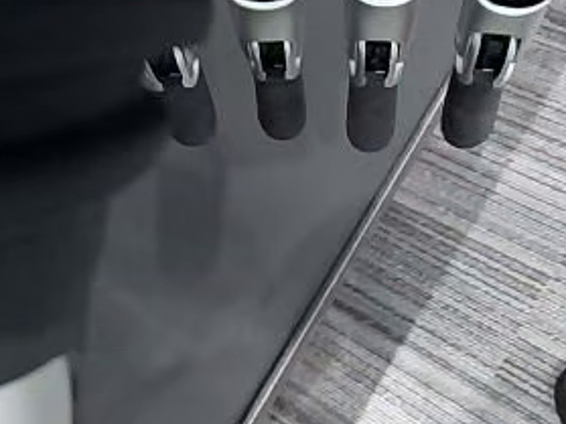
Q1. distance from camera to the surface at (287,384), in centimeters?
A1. Approx. 59 cm

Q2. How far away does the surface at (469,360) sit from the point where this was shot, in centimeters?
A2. Approx. 54 cm

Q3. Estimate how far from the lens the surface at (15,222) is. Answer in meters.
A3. Approx. 0.07 m

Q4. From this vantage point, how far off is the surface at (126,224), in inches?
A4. Approx. 8 in

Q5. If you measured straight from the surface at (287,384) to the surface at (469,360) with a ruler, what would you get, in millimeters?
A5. Approx. 173 mm

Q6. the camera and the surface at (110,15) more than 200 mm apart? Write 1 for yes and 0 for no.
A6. 0

